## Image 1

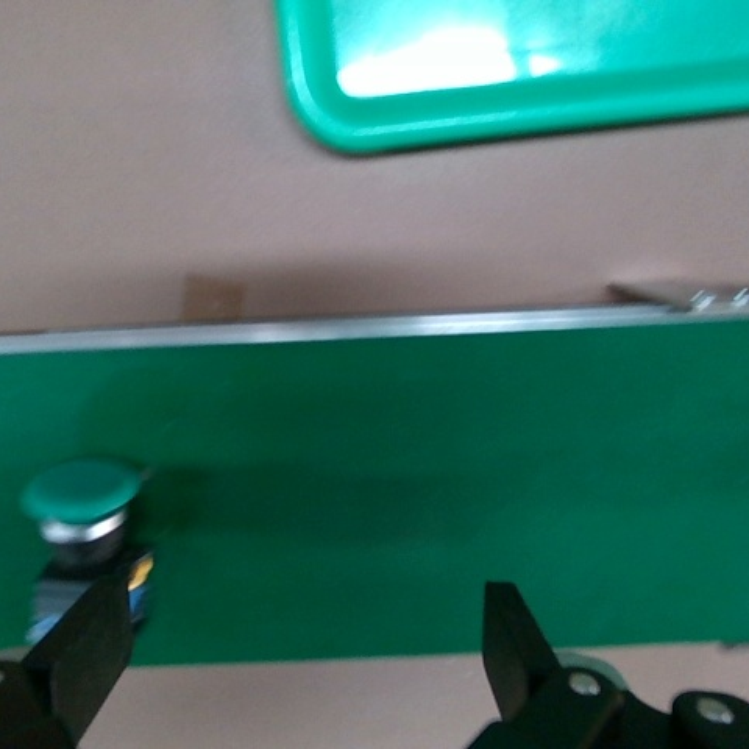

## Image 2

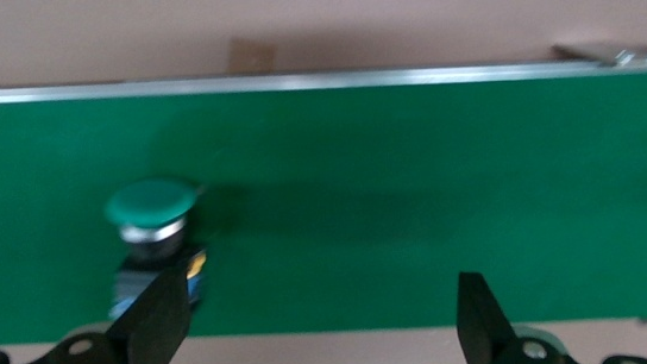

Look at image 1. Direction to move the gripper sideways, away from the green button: right.
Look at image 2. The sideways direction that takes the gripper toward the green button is left.
